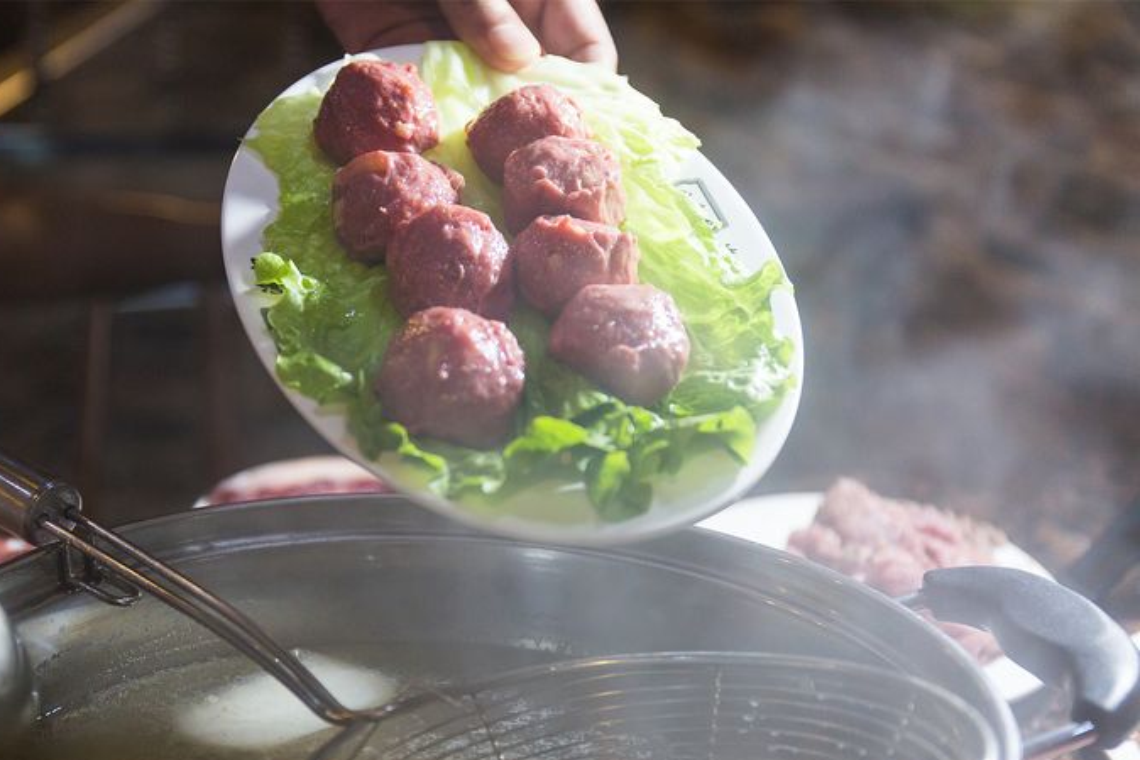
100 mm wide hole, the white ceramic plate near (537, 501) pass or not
No
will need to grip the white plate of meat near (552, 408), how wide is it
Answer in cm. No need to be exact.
22 cm
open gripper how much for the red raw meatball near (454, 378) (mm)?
50 mm
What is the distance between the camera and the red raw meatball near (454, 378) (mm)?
701 mm
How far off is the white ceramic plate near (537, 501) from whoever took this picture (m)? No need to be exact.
0.68 m
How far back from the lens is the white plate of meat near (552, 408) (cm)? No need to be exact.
72 cm
